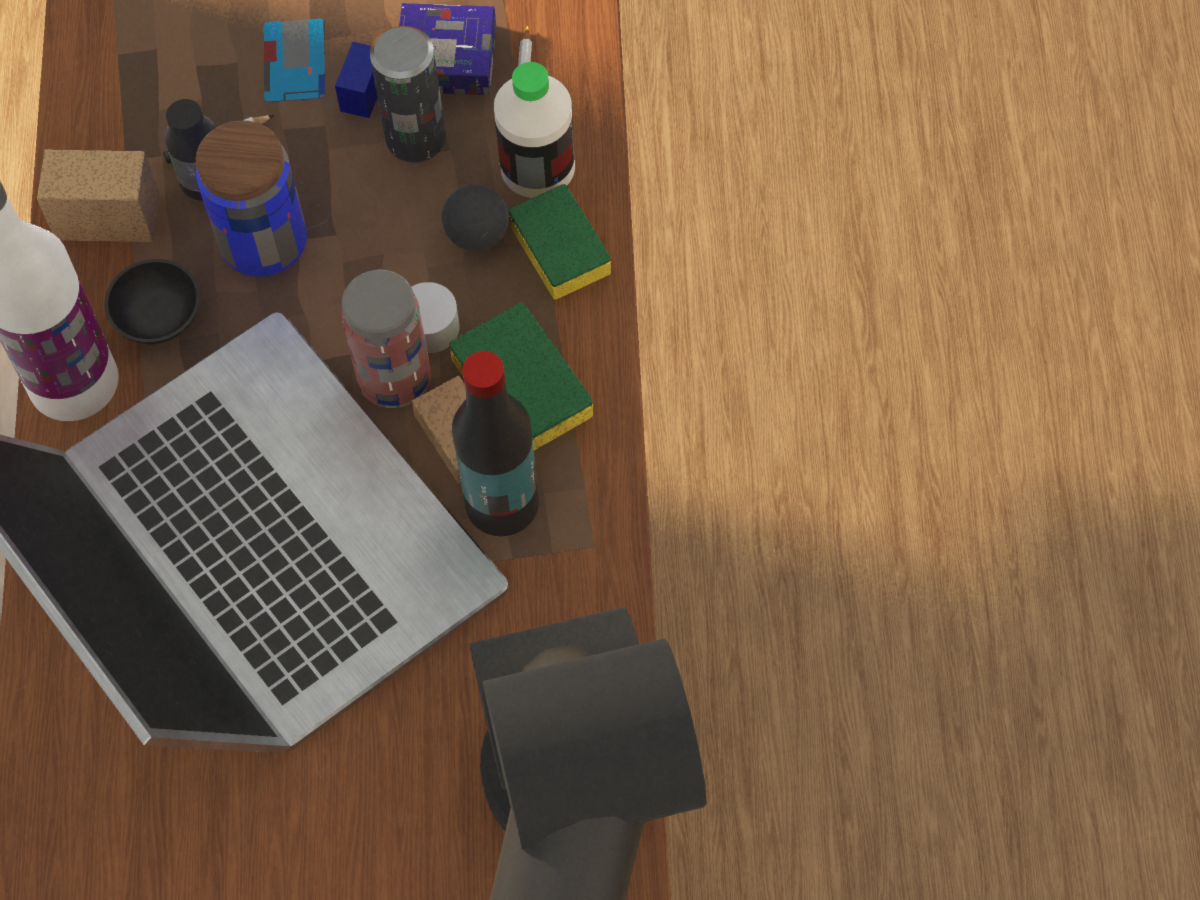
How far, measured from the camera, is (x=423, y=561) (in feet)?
6.17

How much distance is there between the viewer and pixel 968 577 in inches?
109.37

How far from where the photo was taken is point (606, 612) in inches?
65.47

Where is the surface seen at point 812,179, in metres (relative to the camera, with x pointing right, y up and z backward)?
(0.272, 0.347, -3.024)

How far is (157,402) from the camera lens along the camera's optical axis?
195.0 centimetres

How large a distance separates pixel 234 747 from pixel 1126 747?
4.209ft

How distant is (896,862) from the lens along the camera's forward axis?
8.628 ft

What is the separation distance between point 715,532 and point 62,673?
3.629ft

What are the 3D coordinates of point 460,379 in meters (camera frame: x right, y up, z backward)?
(-0.114, 0.058, -1.933)

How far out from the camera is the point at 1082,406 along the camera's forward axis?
2873 millimetres

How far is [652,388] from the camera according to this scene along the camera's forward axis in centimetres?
289.7

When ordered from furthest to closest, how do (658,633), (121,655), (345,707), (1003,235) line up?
(1003,235)
(658,633)
(345,707)
(121,655)

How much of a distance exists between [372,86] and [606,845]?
0.89 metres

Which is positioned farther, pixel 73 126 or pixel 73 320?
pixel 73 126

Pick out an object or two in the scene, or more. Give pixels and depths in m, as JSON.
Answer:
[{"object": "ball", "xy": [475, 217], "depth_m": 1.974}, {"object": "block", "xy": [357, 82], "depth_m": 2.053}]

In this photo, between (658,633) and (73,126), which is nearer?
(73,126)

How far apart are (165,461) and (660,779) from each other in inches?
27.31

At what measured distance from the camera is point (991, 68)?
3.09 metres
